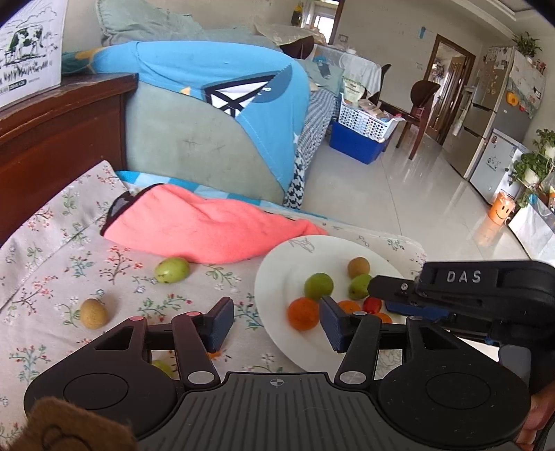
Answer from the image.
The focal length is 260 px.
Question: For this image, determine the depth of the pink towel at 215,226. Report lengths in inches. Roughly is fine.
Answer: Roughly 12 in.

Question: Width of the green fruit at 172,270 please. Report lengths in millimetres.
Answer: Roughly 26 mm.

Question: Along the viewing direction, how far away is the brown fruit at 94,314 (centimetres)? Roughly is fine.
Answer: Roughly 18 cm.

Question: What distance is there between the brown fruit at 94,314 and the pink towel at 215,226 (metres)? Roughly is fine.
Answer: Roughly 0.17 m.

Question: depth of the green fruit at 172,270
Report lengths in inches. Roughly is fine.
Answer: Roughly 10 in.

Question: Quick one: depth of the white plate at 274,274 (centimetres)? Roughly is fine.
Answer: Roughly 28 cm.

